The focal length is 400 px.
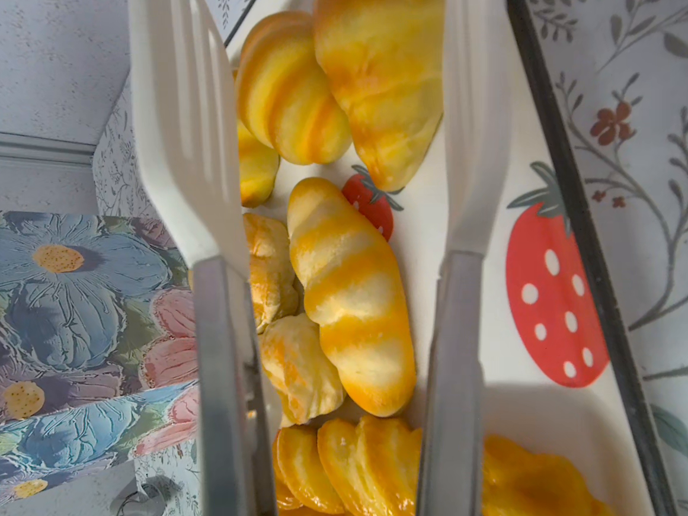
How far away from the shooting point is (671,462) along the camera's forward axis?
0.132 m

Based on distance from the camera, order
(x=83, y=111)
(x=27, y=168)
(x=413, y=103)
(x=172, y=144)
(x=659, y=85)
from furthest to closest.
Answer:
(x=27, y=168) → (x=83, y=111) → (x=413, y=103) → (x=659, y=85) → (x=172, y=144)

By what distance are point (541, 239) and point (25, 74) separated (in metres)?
0.687

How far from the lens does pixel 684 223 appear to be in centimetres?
12.9

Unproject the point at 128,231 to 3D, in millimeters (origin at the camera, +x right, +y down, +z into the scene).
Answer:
(-231, -25, 427)

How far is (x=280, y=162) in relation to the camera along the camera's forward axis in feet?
0.940

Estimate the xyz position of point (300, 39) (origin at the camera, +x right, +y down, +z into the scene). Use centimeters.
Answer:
(-2.3, -10.7, 21.6)

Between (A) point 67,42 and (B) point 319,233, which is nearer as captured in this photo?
(B) point 319,233

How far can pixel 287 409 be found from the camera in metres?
0.232

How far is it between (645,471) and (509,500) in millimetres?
43

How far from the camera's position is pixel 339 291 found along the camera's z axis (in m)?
0.197

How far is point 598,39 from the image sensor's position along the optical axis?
0.146 meters

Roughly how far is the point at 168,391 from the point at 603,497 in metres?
0.302

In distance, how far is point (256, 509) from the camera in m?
0.067

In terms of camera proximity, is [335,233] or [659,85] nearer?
[659,85]

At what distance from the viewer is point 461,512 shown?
0.062 m

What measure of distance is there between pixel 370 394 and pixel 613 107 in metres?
0.150
